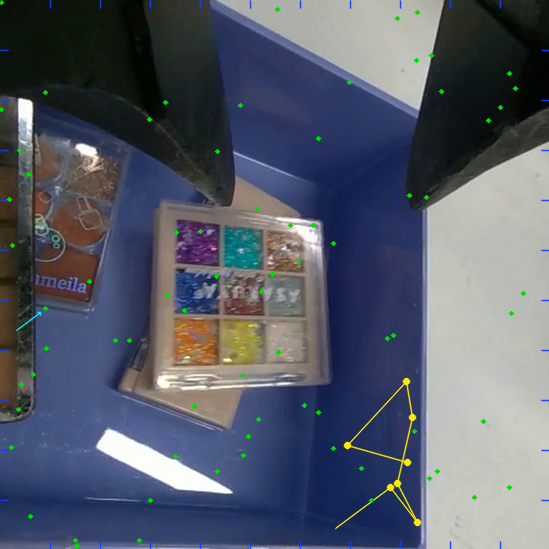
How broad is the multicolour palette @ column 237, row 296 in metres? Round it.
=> 0.07 m.
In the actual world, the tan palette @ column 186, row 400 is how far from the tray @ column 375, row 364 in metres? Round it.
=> 0.07 m.
